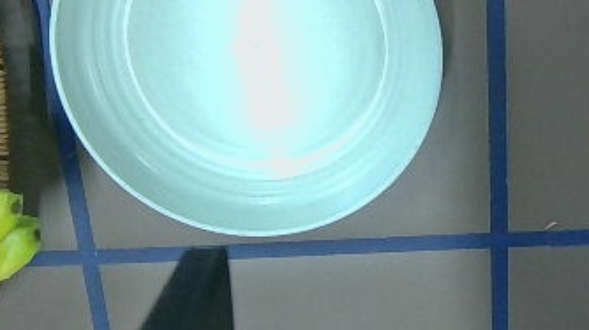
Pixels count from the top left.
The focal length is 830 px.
left or right from the jaws to the mint-green plate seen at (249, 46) = left
gripper advance to level with the mint-green plate (cm) = 27.1
